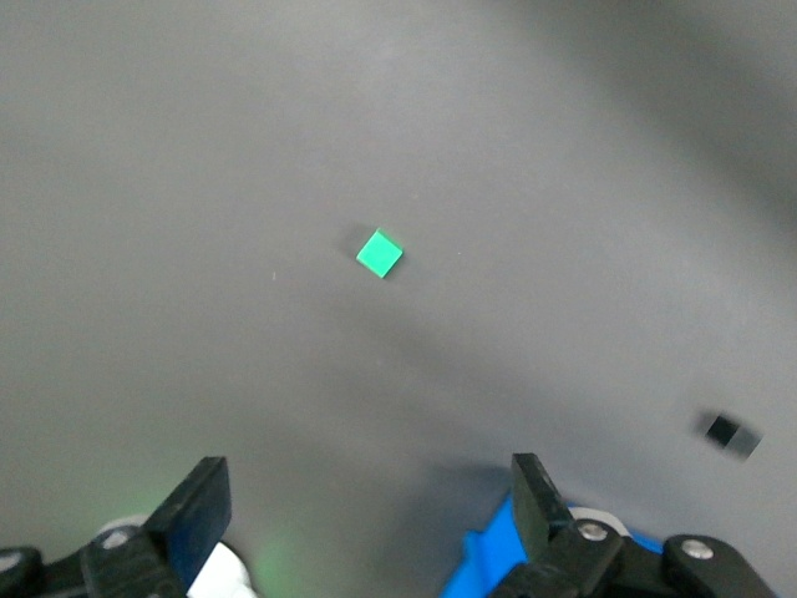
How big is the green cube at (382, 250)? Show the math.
Actual size ~ 4.0 cm
Opposite edges: (369, 268), (391, 239)
Apparent size = sqrt((391 - 369)**2 + (268 - 239)**2) = 36 px
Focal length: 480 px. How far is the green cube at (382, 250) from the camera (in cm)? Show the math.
Distance = focal length * actual size / apparent size = 480 * 4.0 / 36 = 53.3 cm
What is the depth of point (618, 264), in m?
0.55
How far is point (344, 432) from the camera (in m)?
0.61
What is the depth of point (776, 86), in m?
0.49
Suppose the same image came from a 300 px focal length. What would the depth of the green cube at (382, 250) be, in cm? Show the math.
Distance = focal length * actual size / apparent size = 300 * 4.0 / 36 = 33.3 cm
